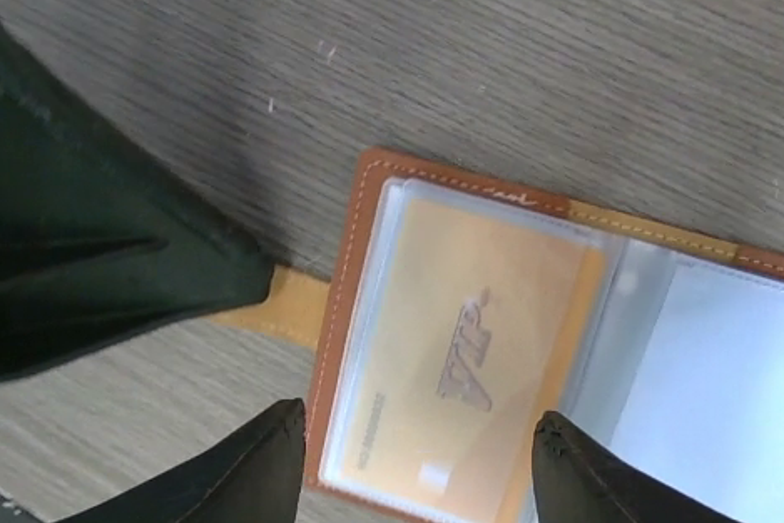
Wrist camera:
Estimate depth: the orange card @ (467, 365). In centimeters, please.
Roughly 18.1 centimeters from the viewpoint.
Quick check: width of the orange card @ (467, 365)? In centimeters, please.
Probably around 5.8 centimeters.
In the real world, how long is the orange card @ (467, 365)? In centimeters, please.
Around 9.0 centimeters, longest side.
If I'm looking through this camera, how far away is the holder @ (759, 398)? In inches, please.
6.6 inches or so.
